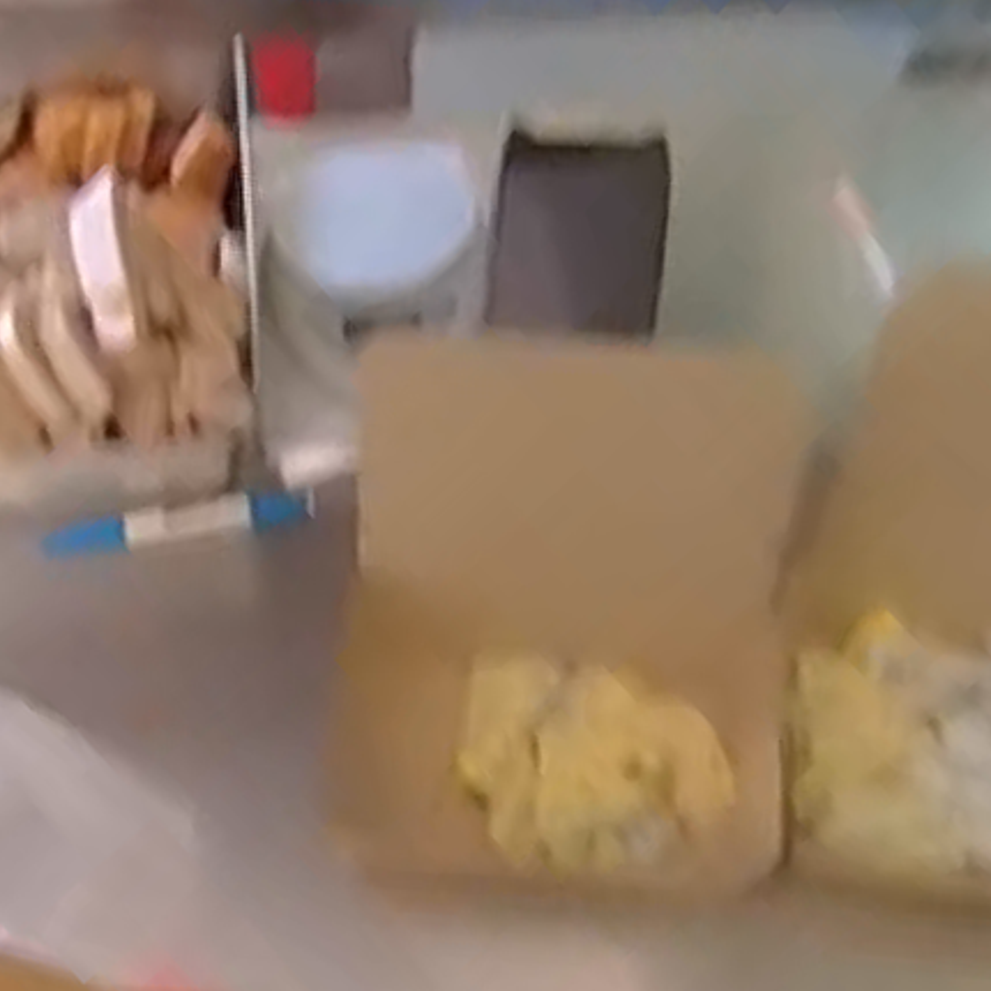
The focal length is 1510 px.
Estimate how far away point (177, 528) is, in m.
0.754
